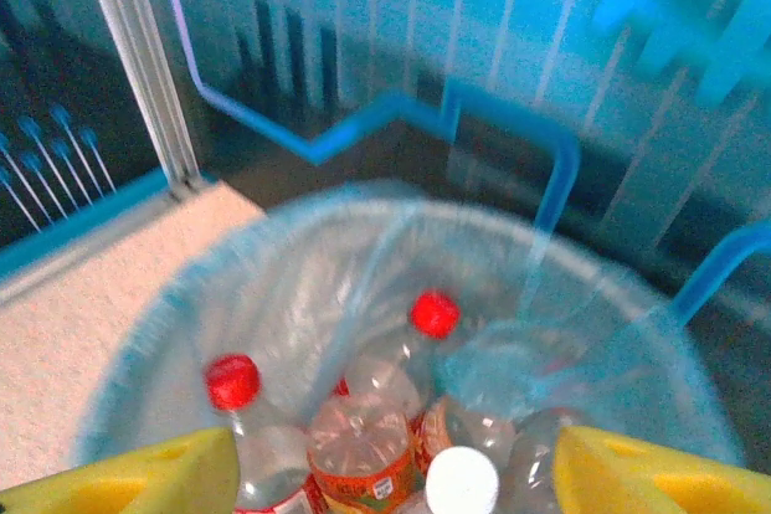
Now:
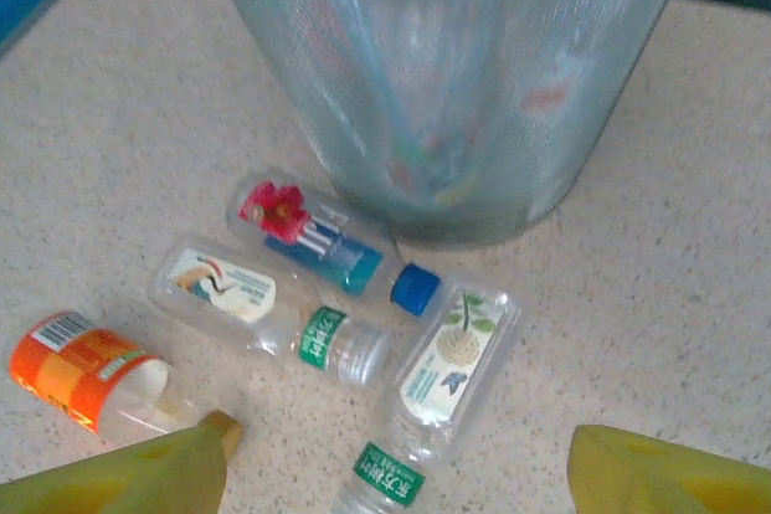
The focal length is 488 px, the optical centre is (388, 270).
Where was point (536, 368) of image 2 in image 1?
out of view
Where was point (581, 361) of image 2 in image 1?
out of view
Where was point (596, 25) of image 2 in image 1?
out of view
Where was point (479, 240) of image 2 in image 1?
out of view
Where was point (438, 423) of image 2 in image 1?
out of view
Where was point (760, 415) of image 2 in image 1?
out of view
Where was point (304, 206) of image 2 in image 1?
out of view
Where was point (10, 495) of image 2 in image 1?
on the gripper
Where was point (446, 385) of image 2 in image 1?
out of view
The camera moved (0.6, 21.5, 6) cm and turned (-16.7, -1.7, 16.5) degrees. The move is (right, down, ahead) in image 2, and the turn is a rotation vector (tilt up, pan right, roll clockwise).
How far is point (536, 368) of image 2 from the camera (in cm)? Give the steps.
In image 1: out of view, so can't triangulate
Depth by eye ≈ 32.4 cm
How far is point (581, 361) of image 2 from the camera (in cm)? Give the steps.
In image 1: out of view, so can't triangulate
Depth by eye ≈ 32.2 cm
